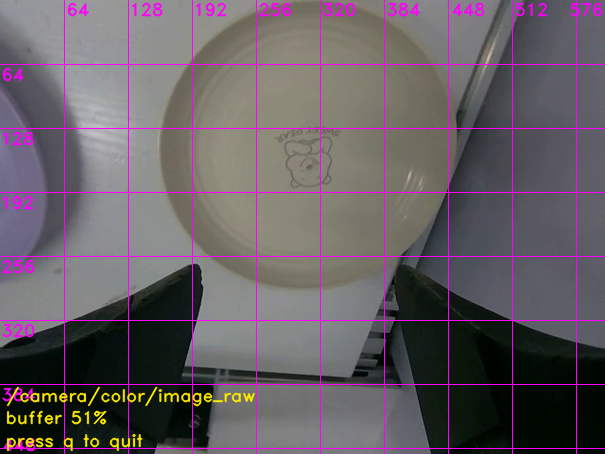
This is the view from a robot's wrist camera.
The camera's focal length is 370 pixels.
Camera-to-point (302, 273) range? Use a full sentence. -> Measured from the camera, point (302, 273) is 300 millimeters away.
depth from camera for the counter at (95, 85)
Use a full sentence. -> The camera is separated from the counter at (95, 85) by 231 millimeters.
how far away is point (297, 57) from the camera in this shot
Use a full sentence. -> Judging by eye, point (297, 57) is 236 millimeters from the camera.
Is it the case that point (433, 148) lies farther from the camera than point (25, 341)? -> yes
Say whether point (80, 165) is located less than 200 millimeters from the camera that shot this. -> no
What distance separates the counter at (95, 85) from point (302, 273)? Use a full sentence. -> The distance of the counter at (95, 85) from point (302, 273) is about 193 millimeters.
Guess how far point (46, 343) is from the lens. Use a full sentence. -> Seen from the camera, point (46, 343) lies at a depth of 72 millimeters.
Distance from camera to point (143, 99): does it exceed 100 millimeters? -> yes
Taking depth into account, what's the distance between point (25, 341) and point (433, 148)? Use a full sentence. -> Point (25, 341) and point (433, 148) are 252 millimeters apart.
